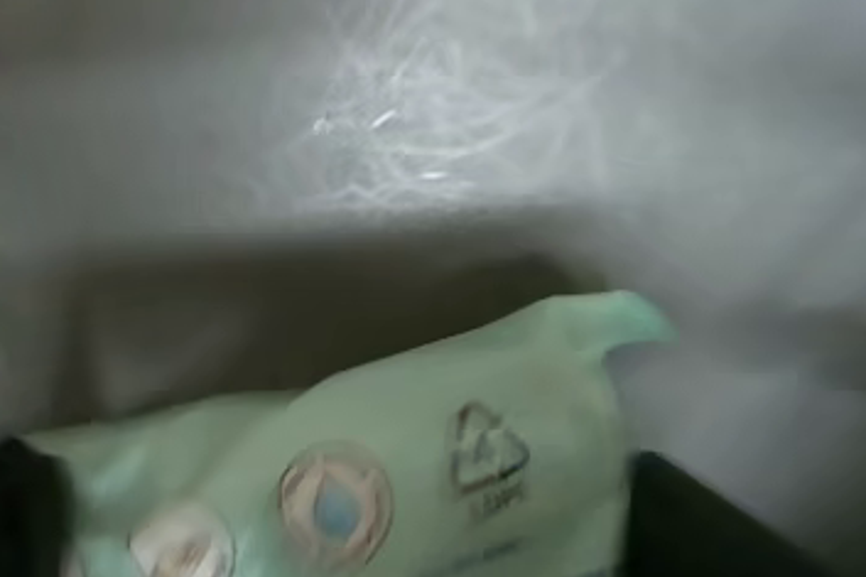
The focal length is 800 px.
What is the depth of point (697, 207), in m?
0.099
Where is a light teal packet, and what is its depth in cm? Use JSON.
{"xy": [383, 509], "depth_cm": 7.5}
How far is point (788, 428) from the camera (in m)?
0.106
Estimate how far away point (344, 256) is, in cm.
9.8
